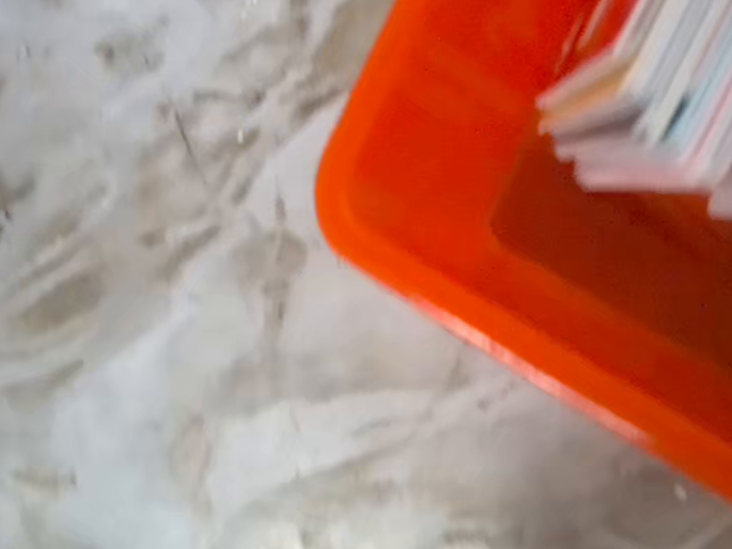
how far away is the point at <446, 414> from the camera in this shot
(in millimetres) Roughly 134 mm
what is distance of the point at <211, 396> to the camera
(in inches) Roughly 6.3 in
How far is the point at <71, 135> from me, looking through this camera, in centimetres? Roughly 18.9 cm
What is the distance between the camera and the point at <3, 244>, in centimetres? Roughly 19.5 cm
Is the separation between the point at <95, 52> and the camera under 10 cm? No
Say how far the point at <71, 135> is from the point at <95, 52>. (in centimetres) Roughly 1.9 cm
